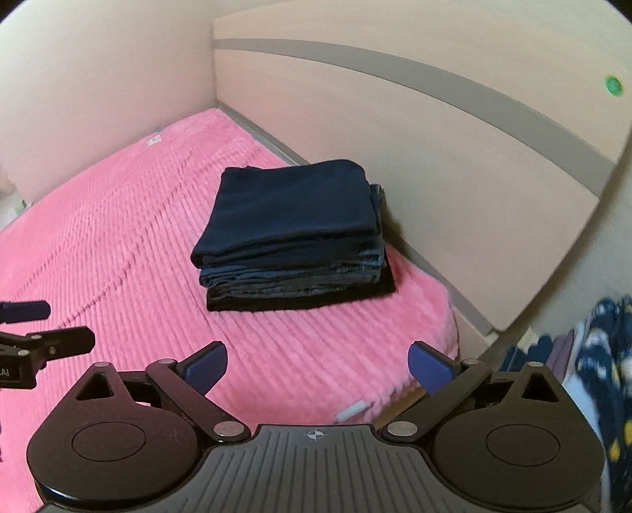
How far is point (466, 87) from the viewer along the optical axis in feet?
1.06

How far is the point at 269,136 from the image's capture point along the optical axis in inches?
34.35

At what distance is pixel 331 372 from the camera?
459 mm

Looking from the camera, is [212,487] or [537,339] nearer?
[212,487]

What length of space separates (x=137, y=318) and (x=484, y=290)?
0.67m

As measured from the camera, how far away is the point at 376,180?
573 mm

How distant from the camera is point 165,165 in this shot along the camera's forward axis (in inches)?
33.47

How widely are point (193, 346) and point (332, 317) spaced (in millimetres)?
256

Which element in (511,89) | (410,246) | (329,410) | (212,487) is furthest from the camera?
(410,246)

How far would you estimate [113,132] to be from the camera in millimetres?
1004

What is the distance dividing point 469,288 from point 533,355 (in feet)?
0.58

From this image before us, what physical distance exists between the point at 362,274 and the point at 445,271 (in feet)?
0.56

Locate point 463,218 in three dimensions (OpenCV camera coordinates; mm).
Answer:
(240, -93, 445)

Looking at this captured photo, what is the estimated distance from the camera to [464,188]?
41.8 cm

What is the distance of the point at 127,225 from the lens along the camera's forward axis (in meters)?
0.69

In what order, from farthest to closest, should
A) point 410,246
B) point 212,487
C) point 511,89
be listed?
point 410,246 → point 511,89 → point 212,487

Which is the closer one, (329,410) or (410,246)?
(329,410)

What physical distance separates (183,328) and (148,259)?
0.22 metres

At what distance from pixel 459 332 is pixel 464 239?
0.19 m

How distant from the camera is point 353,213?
0.43m

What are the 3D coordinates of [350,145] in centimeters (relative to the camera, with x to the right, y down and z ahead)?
(6.8, -27.6, 59.3)

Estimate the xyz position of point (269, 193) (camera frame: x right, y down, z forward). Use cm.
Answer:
(-8.1, -13.5, 48.2)

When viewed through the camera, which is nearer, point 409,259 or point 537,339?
point 537,339
